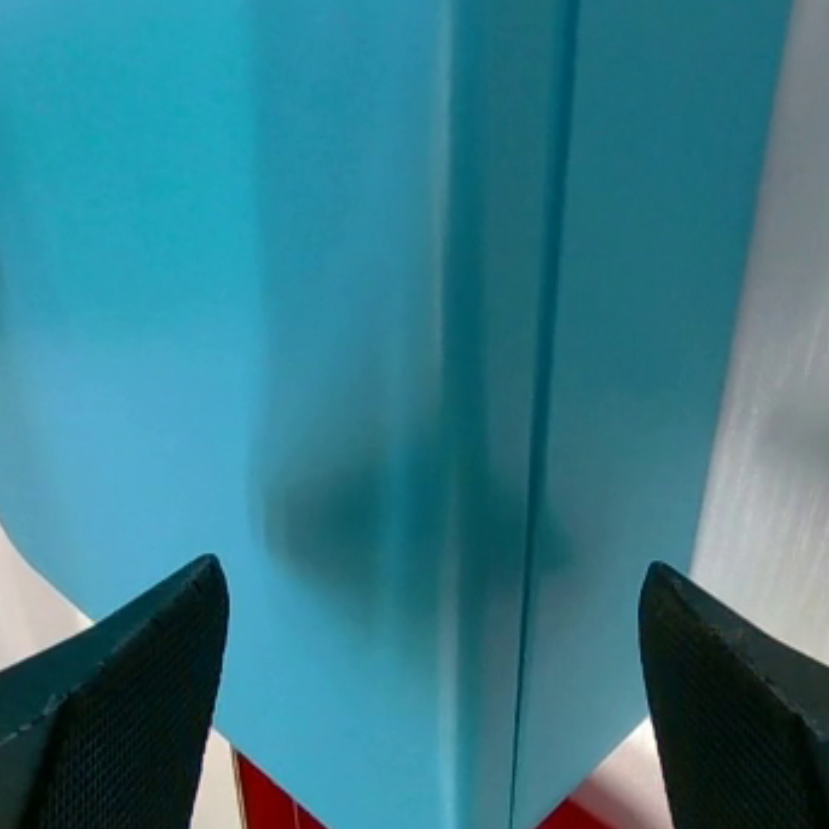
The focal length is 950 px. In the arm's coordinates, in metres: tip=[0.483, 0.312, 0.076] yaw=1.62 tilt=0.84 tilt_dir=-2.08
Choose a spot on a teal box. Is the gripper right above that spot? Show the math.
Teal box: pixel (334, 199)
Going straight down, the gripper lands at: (430, 577)
Gap right in the picture ≈ 0.004 m
Gap up in the picture ≈ 0.062 m
Picture right, in the arm's axes = (cos(yaw), sin(yaw)) = (cos(1.62), sin(1.62)) = (-0.049, 0.999)
Picture up, in the arm's axes = (-sin(yaw), cos(yaw)) = (-0.999, -0.049)
Move = gap right · picture right + gap up · picture up = 0.004 · (-0.049, 0.999) + 0.062 · (-0.999, -0.049) = (-0.062, 0.001) m
New position = tip + move = (0.483, 0.312) + (-0.062, 0.001) = (0.421, 0.313) m
Length of the move = √((-0.062)² + 0.001²) = 0.062 m
Lined up (within 0.02 m)? 0.062 ≥ 0.02, so no
